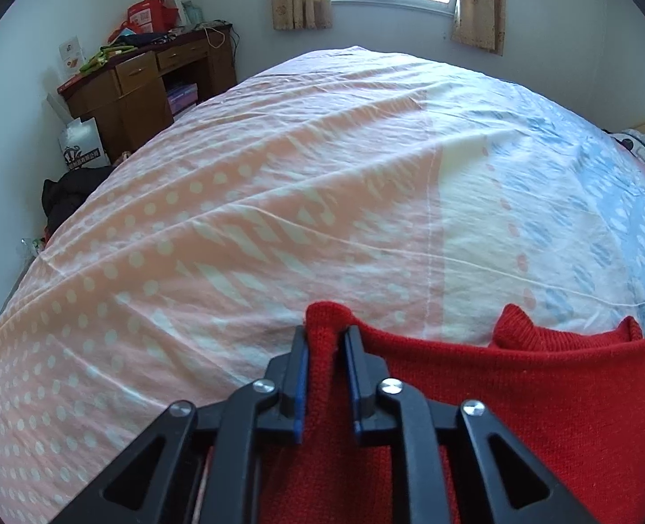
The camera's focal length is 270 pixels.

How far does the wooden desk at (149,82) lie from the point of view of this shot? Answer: Approximately 95.4 centimeters.
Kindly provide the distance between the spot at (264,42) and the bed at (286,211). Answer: Approximately 207.2 centimeters.
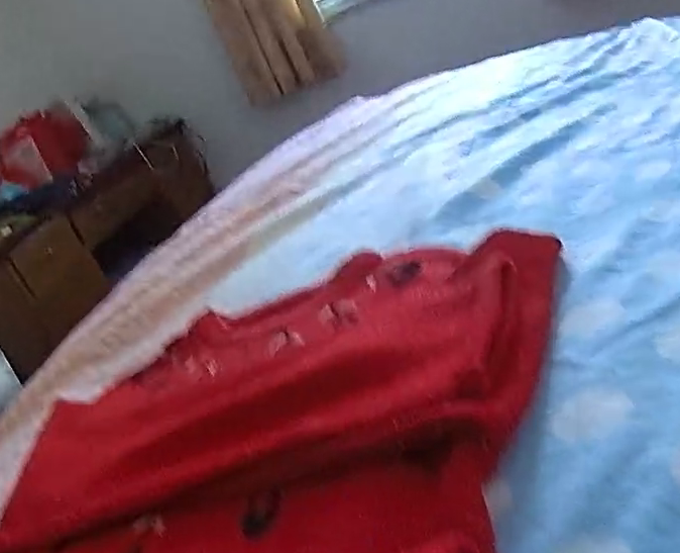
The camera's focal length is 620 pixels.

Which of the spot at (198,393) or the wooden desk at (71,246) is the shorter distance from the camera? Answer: The spot at (198,393).
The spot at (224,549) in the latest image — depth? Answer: Approximately 24.5 centimeters.
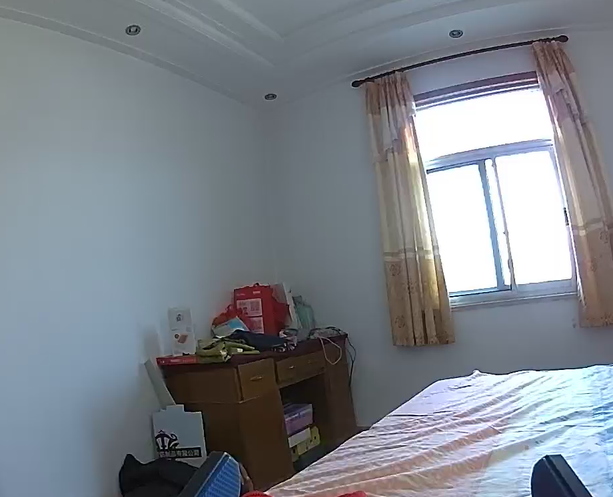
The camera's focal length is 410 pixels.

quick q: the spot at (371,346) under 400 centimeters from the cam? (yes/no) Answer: Yes.
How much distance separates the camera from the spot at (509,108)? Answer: Approximately 245.4 centimeters.
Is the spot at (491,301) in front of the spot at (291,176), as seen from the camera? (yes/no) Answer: Yes.
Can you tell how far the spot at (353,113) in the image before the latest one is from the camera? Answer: Approximately 139.6 centimeters.
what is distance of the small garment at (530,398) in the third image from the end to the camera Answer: Approximately 8.7 centimeters.
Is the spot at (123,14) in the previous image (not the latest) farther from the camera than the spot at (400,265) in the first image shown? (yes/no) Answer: Yes.
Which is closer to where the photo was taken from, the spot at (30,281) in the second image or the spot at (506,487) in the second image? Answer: The spot at (506,487) in the second image.
